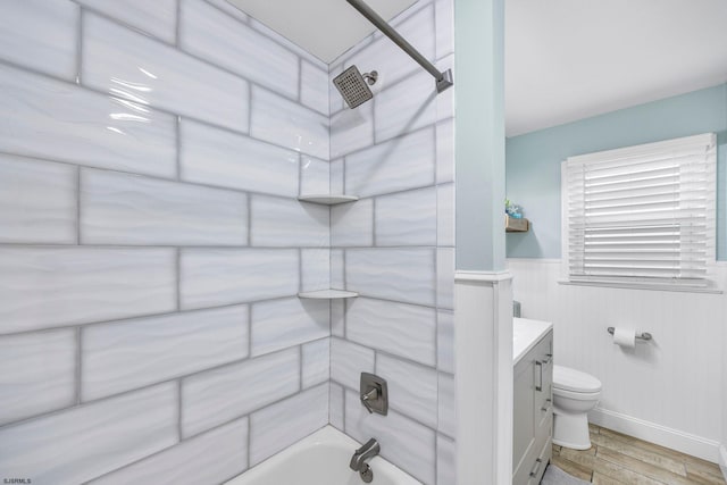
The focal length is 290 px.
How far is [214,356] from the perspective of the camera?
38.8 inches

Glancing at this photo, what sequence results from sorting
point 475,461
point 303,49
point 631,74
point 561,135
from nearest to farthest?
point 475,461 → point 303,49 → point 631,74 → point 561,135

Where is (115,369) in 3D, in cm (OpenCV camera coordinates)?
(-70, 36, 80)

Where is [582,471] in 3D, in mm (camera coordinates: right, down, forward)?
(1347, 1413, 1758)

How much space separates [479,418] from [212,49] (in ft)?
5.04

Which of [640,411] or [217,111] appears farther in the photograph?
[640,411]

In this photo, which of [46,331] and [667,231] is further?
[667,231]

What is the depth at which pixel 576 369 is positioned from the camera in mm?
2289

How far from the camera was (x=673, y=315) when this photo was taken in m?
1.93

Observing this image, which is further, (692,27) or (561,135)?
(561,135)

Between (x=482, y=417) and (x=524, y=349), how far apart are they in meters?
0.55

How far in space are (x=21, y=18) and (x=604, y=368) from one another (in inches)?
134

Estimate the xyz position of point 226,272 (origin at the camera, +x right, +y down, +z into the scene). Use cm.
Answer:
(-49, 11, 102)

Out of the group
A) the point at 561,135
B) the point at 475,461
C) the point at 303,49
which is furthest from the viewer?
the point at 561,135

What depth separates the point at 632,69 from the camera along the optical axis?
5.58ft

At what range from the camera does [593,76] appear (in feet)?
5.79

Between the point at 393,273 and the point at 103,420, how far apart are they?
0.97 meters

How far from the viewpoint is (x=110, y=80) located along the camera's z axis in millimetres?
804

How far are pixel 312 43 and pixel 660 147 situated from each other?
7.90 ft

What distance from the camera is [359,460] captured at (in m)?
1.06

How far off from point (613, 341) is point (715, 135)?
1487mm

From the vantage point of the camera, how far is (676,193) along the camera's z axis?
1.94 m

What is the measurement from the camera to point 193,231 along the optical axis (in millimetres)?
950
